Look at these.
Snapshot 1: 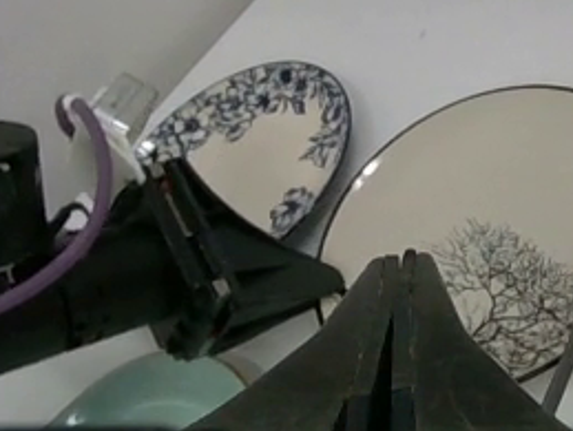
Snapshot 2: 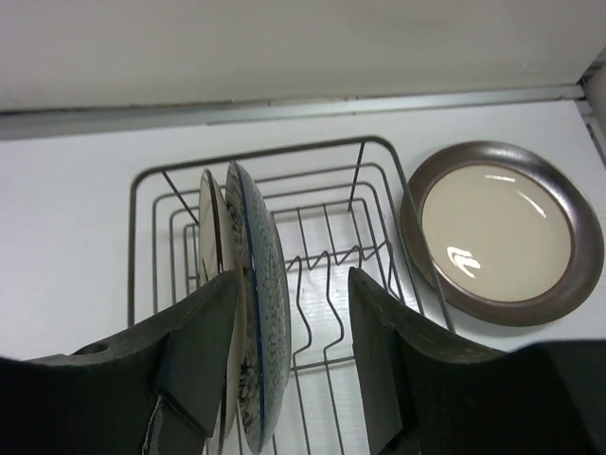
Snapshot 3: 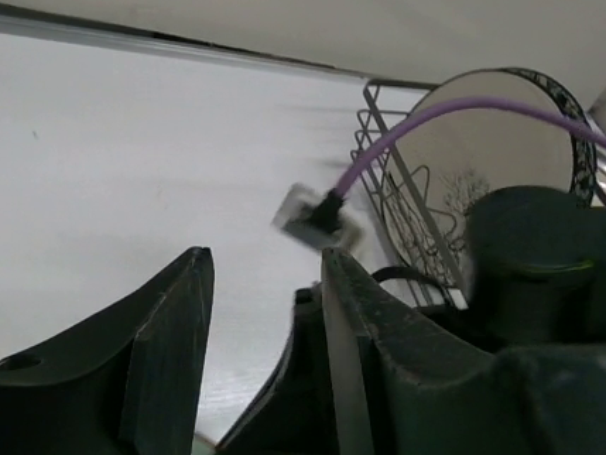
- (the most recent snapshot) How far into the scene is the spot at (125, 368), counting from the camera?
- 74 millimetres.
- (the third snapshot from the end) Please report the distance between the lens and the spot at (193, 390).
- 537 millimetres.
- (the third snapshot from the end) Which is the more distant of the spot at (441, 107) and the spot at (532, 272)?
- The spot at (441, 107).
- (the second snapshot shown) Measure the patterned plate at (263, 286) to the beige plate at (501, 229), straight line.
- 346 millimetres.
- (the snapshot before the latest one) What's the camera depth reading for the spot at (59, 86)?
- 482 millimetres.
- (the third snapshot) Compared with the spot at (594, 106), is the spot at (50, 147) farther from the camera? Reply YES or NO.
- NO.
